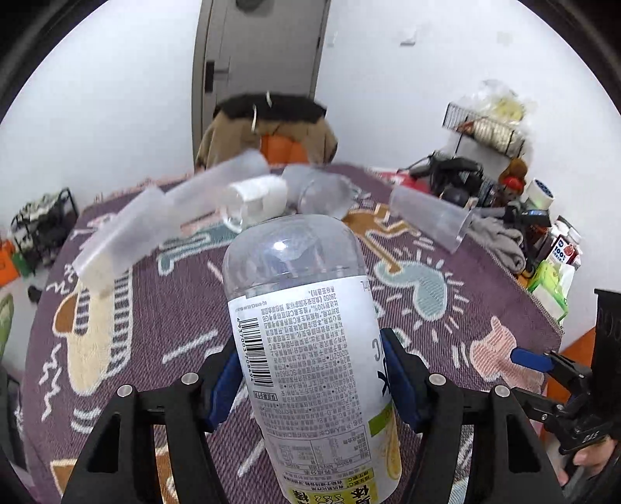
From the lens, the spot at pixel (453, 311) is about 27.2 cm away.
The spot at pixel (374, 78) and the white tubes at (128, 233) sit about 130.8 cm from each other.
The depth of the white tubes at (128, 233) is 22.8 cm.
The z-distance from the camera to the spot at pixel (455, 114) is 56.4 cm.
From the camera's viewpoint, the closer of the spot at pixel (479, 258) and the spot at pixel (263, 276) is the spot at pixel (263, 276).
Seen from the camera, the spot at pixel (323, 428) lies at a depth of 7.4 cm.
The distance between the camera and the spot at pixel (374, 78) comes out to 92.6 cm.
